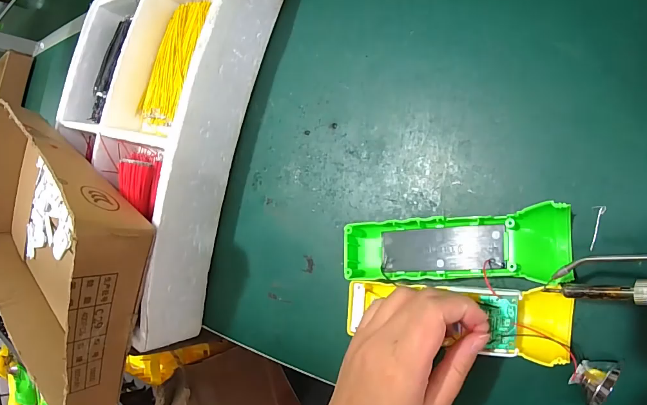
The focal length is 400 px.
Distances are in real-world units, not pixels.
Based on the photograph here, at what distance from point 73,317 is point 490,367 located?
0.324m

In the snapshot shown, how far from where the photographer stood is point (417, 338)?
18.8cm

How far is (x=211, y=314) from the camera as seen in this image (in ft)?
1.258

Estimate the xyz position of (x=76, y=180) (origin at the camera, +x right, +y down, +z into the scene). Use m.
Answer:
(-0.220, -0.026, 0.301)

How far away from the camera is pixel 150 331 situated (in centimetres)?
32.3

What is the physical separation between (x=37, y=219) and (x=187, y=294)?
0.944ft

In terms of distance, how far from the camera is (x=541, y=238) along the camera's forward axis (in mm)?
240

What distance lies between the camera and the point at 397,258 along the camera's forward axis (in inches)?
11.23

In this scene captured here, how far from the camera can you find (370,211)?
1.003ft

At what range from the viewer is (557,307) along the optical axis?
0.740 ft

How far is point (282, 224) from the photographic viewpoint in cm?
34.7

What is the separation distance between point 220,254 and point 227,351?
0.685 ft

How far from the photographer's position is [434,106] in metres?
0.288

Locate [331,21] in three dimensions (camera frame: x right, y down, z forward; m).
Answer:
(0.003, -0.168, 0.338)

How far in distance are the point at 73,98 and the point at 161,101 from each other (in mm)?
204

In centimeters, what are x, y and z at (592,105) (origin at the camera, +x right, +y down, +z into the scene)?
(18.7, -7.6, 22.8)
